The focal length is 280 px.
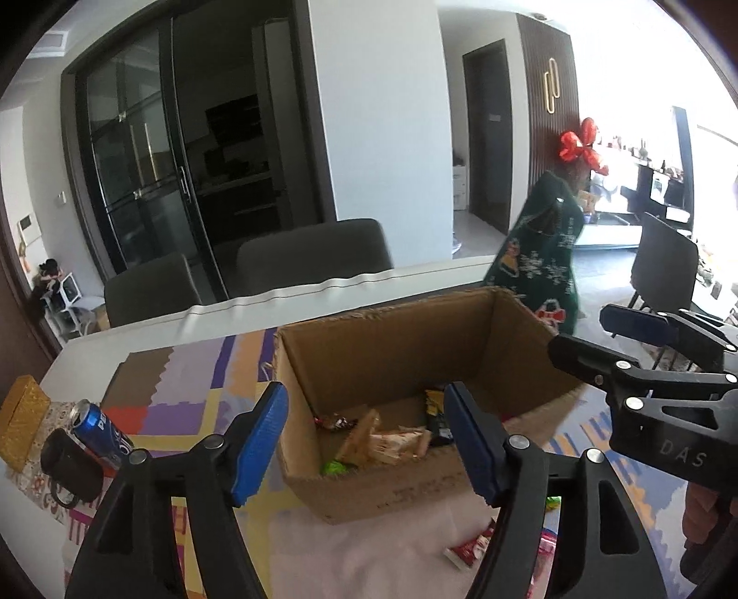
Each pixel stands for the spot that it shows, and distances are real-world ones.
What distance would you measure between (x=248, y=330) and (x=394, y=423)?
0.34 meters

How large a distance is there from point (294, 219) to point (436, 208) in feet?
2.49

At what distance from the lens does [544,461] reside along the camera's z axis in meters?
0.06

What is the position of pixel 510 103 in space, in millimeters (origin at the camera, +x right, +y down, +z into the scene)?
(1302, -1883, 1767)

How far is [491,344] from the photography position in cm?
30.5

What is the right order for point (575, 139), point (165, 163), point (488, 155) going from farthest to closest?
point (488, 155), point (575, 139), point (165, 163)

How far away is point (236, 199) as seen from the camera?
2802 millimetres

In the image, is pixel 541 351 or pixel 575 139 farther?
pixel 575 139

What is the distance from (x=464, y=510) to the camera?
222 mm

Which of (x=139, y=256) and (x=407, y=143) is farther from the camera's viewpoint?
(x=139, y=256)

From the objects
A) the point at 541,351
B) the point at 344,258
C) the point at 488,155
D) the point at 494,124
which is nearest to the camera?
the point at 541,351

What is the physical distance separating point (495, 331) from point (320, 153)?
112.8 cm

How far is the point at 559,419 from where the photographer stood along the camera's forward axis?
6.91 inches

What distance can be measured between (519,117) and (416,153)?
1568 mm

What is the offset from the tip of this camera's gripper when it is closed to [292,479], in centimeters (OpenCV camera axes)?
(-4.1, 6.0, 0.7)

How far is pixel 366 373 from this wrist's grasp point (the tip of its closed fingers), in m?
0.17

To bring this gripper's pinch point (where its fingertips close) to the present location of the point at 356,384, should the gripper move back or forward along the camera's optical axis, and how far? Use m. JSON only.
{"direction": "forward", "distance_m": 0.175}

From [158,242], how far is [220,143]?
207.1 centimetres

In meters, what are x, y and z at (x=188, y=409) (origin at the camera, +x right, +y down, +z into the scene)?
(-0.271, 0.148, 0.357)

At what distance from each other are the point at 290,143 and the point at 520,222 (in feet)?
4.16

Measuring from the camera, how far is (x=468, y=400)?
95 millimetres

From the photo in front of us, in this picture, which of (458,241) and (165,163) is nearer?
(165,163)

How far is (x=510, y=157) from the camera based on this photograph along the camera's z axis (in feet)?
7.43

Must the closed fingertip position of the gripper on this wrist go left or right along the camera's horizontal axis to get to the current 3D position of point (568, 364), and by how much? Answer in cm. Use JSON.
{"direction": "right", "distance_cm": 9.5}

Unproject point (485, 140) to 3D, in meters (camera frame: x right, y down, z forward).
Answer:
(1.398, -2.019, 2.641)

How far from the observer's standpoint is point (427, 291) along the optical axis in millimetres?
557

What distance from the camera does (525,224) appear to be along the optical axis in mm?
327
